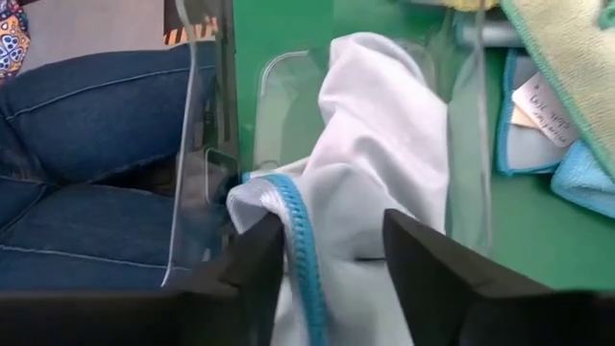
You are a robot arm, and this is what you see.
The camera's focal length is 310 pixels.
**If you counted objects on each side of the photo's vertical midline, which side's count, left or right, would include the white label at column 534, row 97?**
Right

**If this photo were printed on thin paper and viewed from the front, which side would the blue towel at column 581, row 183 be on, right or left?**
Right

